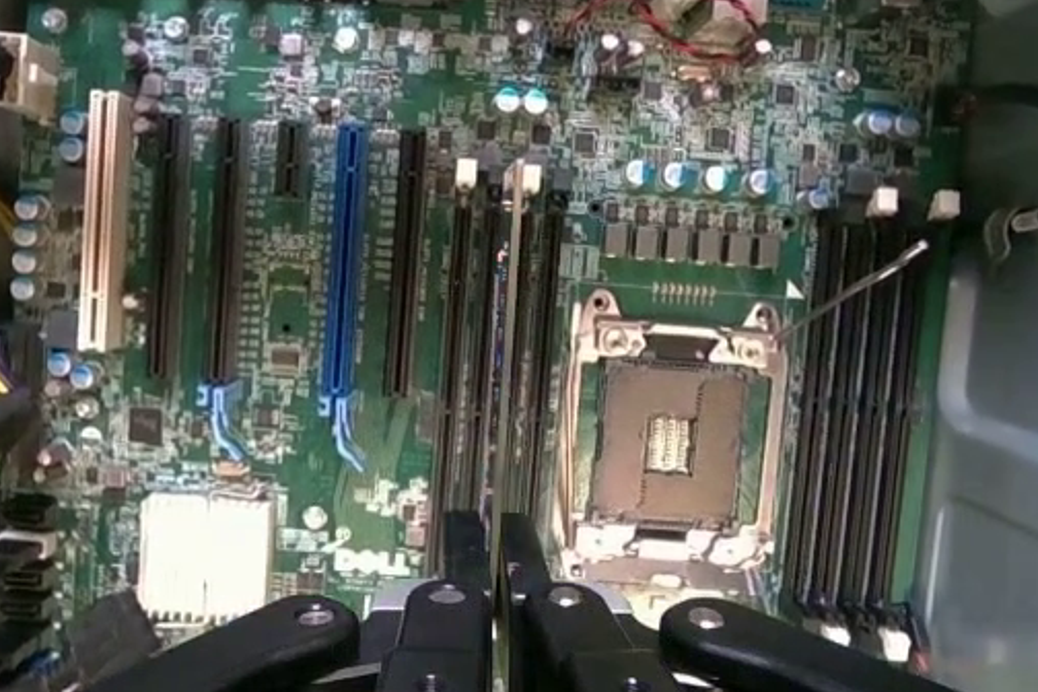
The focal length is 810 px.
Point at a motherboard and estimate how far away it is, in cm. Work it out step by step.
Location: (369, 272)
Edges: (16, 315), (829, 287)
Apparent span = sqrt((829 - 16)^2 + (315 - 287)^2) = 813 px
Actual span ≈ 28.0 cm
Depth = focal length * actual span / apparent span = 810 * 28.0 / 813 = 27.9 cm
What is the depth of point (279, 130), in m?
0.269
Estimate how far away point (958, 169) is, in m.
0.276
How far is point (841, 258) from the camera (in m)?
0.276
